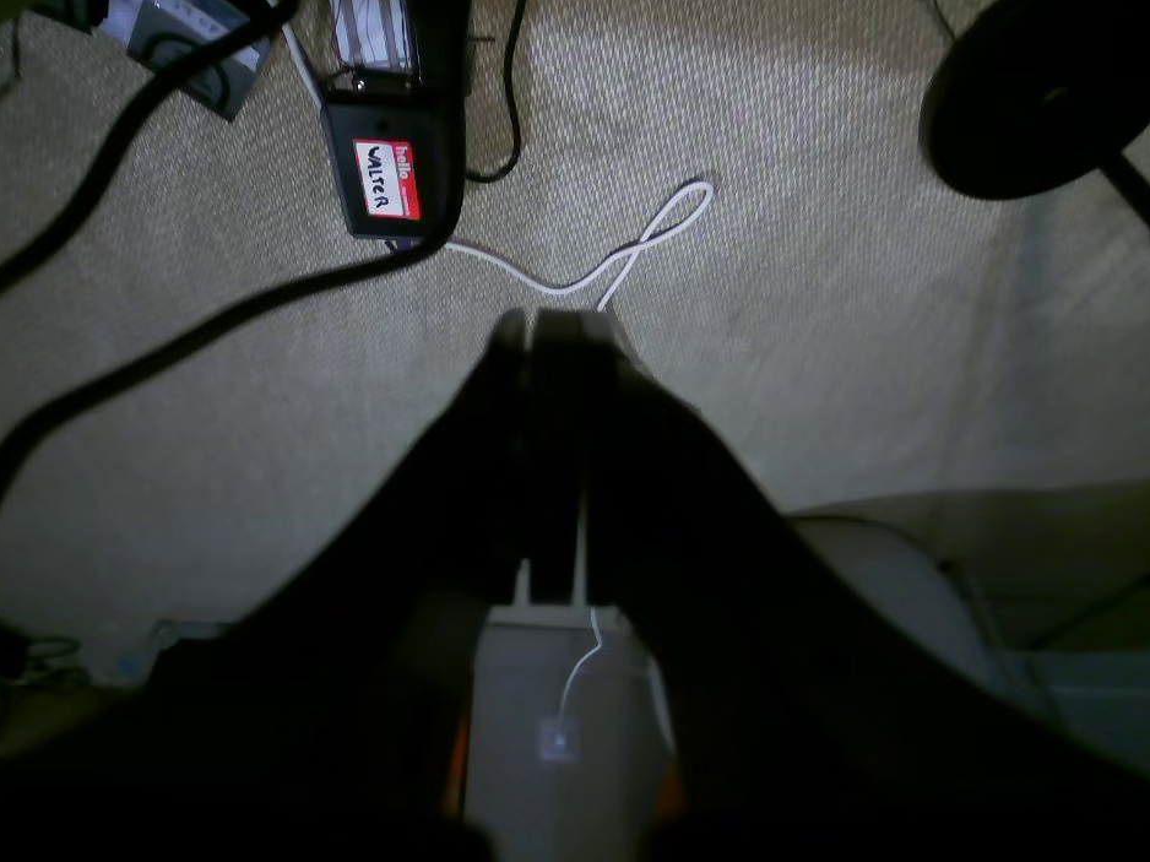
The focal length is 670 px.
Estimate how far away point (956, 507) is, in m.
1.22
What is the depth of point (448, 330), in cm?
86.2
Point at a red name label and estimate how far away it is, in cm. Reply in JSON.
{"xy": [390, 178], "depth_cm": 59.7}
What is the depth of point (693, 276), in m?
0.80
